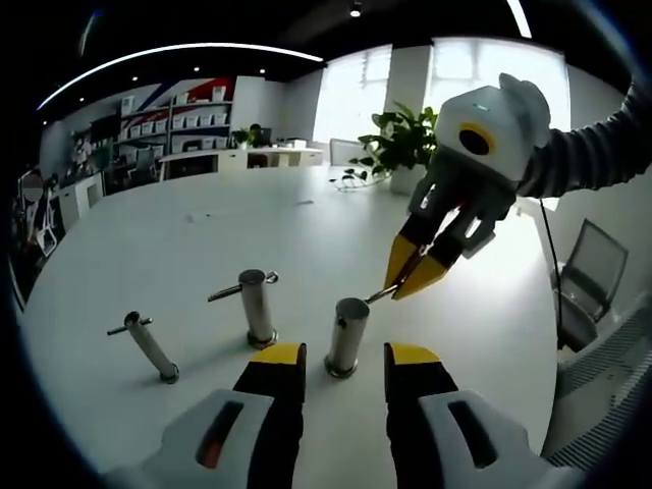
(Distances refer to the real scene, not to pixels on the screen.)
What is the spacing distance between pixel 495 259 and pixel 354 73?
401.7 centimetres

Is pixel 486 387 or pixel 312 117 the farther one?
pixel 312 117

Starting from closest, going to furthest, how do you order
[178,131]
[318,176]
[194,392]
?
1. [194,392]
2. [318,176]
3. [178,131]

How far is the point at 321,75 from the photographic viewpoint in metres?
3.47

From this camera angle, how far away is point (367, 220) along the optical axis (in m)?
0.45

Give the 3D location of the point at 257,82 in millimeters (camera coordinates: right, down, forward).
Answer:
(-2016, -4085, 3818)

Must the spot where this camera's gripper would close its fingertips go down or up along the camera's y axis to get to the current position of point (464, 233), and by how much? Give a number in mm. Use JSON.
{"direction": "up", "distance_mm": 70}

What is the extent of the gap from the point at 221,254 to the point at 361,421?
0.26m

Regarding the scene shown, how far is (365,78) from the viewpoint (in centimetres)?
275.3

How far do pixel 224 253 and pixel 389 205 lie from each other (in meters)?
0.46

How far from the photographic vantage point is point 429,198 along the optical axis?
6.43 inches

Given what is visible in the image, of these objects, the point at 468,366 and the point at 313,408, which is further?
the point at 468,366

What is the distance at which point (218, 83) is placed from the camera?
3322 millimetres

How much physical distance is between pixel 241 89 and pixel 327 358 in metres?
5.75

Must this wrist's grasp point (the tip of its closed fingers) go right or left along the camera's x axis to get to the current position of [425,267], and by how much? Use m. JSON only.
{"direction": "right", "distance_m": 0.061}

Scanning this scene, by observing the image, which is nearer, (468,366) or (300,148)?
(468,366)

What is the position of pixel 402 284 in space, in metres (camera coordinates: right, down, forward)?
(0.049, 0.028, 0.162)

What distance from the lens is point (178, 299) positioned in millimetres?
177

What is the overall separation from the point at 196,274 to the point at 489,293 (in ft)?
1.31

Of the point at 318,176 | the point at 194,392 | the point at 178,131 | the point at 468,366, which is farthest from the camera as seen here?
the point at 178,131

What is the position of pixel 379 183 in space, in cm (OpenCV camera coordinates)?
(17.2, -28.0, 89.2)

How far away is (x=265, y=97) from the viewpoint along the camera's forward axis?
414.3cm

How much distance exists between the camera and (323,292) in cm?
23.0

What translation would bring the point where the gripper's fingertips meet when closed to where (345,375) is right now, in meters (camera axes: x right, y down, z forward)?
(0.001, 0.036, 0.026)

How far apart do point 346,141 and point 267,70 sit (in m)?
4.46

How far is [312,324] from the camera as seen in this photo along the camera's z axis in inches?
7.36

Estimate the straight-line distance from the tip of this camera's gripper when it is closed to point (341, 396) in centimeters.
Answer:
4.8
